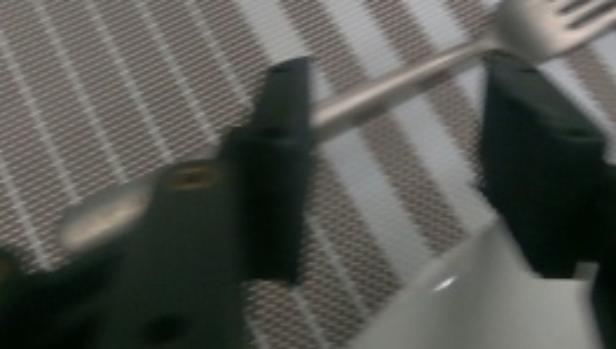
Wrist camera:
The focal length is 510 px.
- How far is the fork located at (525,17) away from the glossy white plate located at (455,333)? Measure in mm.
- 103 mm
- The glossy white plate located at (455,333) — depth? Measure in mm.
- 100 mm
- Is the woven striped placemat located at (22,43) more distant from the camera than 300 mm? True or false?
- false
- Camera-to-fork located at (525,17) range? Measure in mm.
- 151 mm
